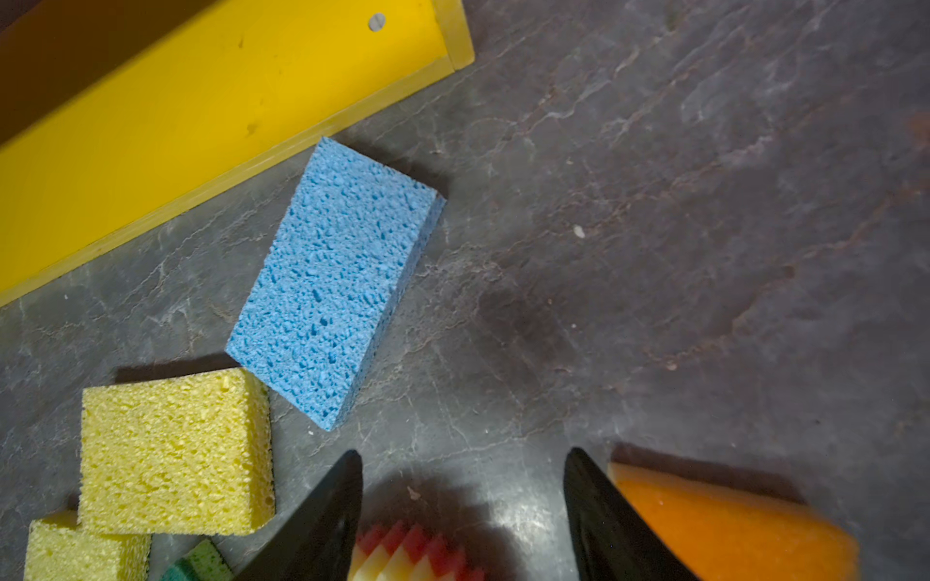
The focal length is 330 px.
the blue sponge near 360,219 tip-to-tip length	12 cm.
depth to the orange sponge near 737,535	11 cm.
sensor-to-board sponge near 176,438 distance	18 cm.
